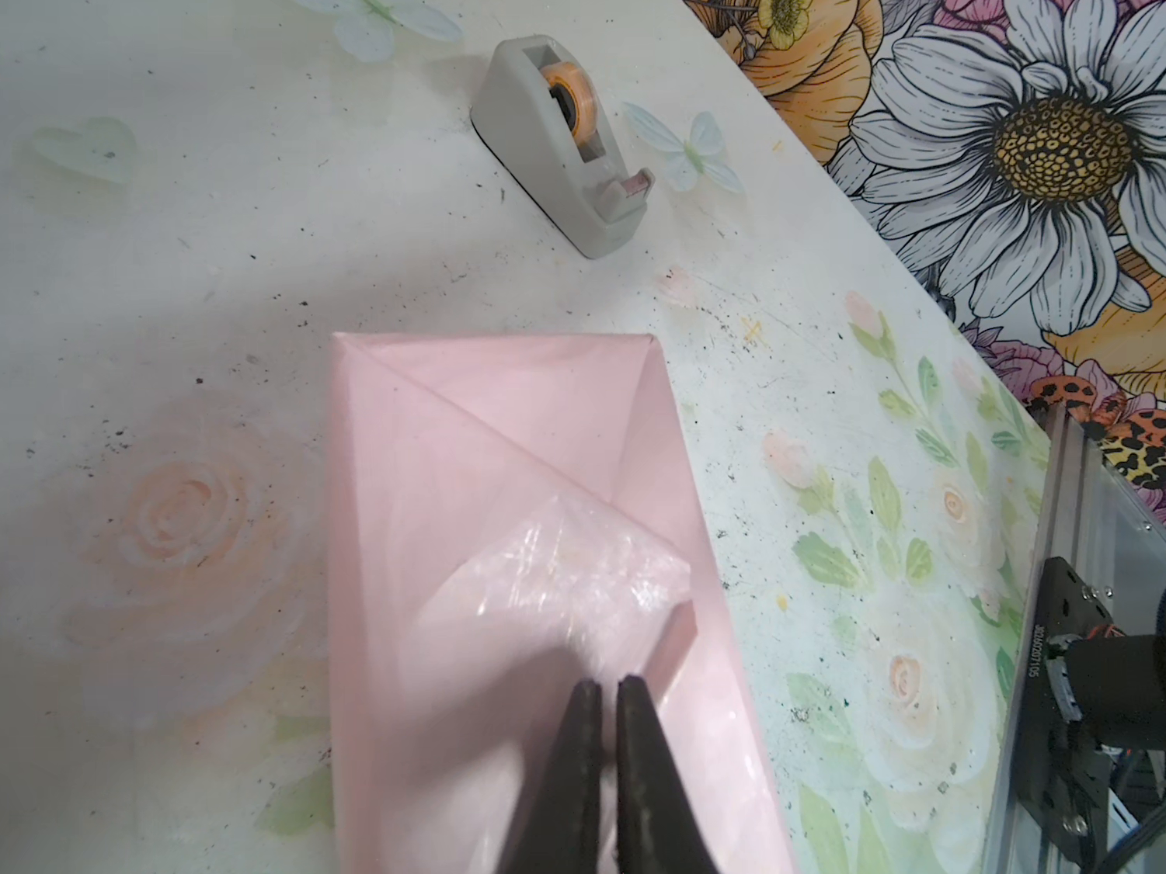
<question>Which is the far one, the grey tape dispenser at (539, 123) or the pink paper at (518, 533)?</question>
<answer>grey tape dispenser</answer>
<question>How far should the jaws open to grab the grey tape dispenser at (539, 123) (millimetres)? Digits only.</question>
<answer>61</answer>
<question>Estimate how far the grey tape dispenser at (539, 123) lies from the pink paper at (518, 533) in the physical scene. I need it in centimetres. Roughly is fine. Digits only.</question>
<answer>27</answer>
